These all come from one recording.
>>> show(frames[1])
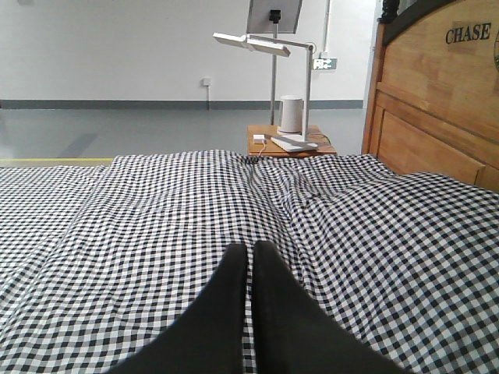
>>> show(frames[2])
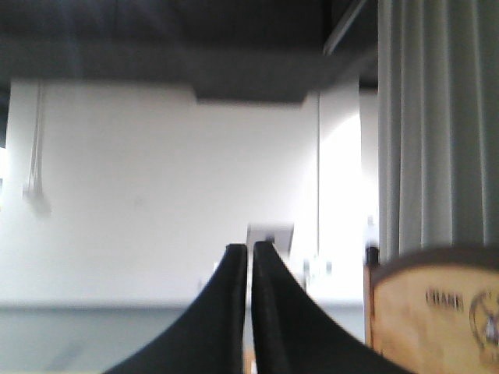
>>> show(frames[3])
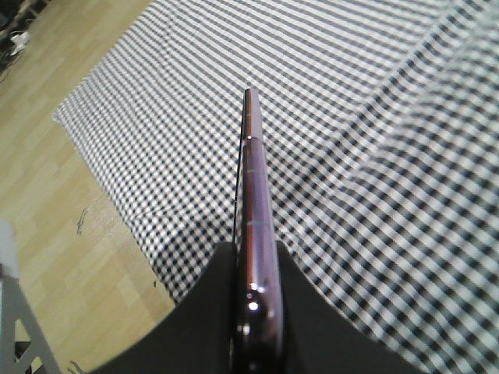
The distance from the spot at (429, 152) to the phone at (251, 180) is 43 cm.
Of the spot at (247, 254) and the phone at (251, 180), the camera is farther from the phone at (251, 180).
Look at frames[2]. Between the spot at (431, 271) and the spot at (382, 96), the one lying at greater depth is the spot at (382, 96).
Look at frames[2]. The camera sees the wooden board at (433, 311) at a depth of 111 cm.
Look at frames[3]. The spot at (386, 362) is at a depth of 6 cm.
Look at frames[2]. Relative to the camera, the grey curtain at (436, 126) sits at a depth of 118 cm.
